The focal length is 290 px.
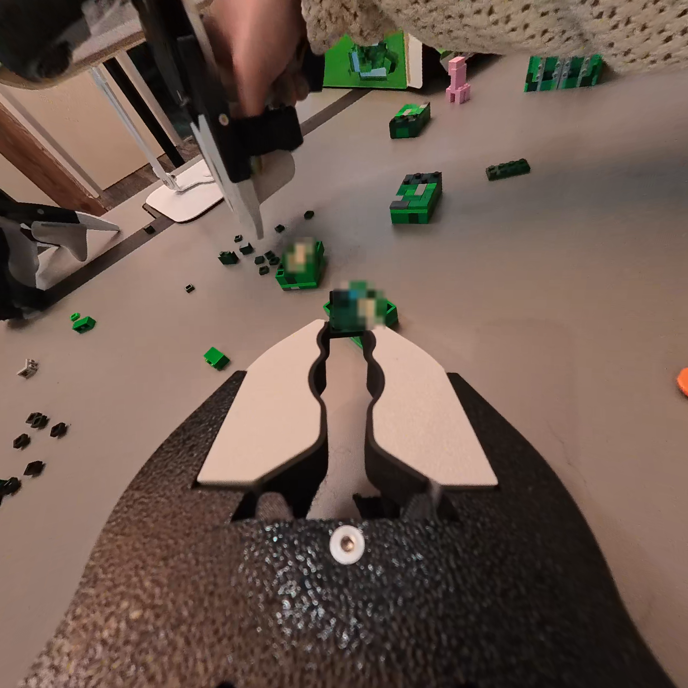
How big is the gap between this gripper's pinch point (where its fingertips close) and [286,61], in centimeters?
18.8

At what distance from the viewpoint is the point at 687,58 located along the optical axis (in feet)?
0.474

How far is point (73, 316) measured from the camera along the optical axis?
309mm

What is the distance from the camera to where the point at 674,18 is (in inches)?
5.33

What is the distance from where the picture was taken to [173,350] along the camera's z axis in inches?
9.45

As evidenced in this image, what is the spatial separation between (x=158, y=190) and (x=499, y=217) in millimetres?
491

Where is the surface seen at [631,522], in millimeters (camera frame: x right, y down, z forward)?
(112, 69, 112)

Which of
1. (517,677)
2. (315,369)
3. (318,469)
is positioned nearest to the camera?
(517,677)

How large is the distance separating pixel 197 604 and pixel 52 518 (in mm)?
223

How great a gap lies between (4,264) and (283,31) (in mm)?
370

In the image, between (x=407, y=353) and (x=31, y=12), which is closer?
(x=407, y=353)

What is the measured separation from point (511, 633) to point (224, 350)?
0.725ft

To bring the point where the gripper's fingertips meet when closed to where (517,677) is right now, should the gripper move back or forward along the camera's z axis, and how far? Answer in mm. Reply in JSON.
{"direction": "back", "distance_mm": 107}

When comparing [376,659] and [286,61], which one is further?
[286,61]

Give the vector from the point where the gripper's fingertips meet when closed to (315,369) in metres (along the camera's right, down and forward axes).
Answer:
(-0.010, 0.018, -0.047)

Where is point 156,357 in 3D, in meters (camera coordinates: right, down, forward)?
(-0.156, 0.011, 0.240)

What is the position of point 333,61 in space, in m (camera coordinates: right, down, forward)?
(-0.017, -0.476, 0.486)

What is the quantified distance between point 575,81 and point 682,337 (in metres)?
0.322

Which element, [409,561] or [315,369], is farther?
[315,369]

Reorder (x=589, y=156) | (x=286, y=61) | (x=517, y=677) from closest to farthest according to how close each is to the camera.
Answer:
1. (x=517, y=677)
2. (x=286, y=61)
3. (x=589, y=156)

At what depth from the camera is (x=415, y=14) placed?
16.4 centimetres

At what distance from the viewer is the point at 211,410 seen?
3.15 inches

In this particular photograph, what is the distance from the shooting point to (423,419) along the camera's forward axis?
0.257ft

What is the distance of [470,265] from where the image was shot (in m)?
0.208

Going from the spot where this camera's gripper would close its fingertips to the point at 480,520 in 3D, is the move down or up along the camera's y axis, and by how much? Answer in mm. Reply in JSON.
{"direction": "down", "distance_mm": 44}

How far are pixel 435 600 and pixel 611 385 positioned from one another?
15.3 centimetres

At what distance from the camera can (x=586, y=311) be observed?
0.542 ft
